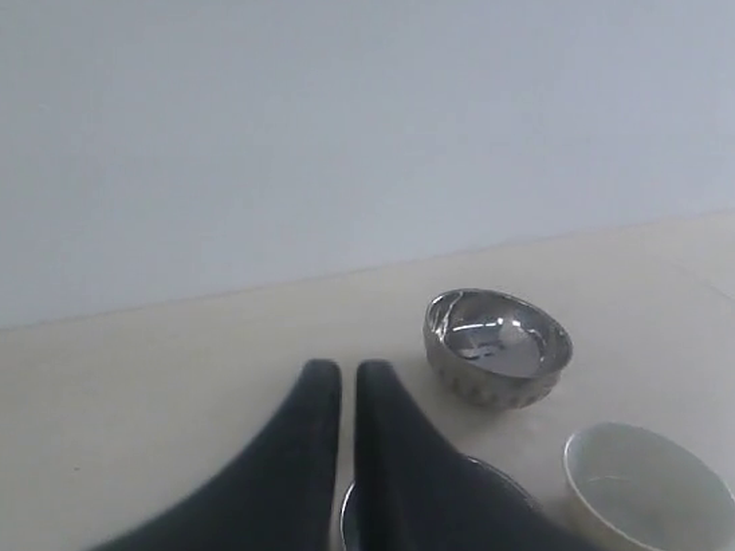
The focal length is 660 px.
What is the depth value of pixel (537, 362)?
[a] 27.8 cm [b] 12.8 cm [c] 60.6 cm [d] 5.8 cm
[c] 60.6 cm
Need to know if pixel (137, 334) is further from the camera than pixel (554, 162).
[a] No [b] Yes
[a] No
How far is pixel (671, 254) from where the picture was taken?
[a] 95.9 cm [b] 67.7 cm
[a] 95.9 cm
Using depth, how far is pixel (671, 254) from pixel (518, 255)?
[a] 38.1 cm [b] 24.2 cm [c] 60.0 cm
[b] 24.2 cm
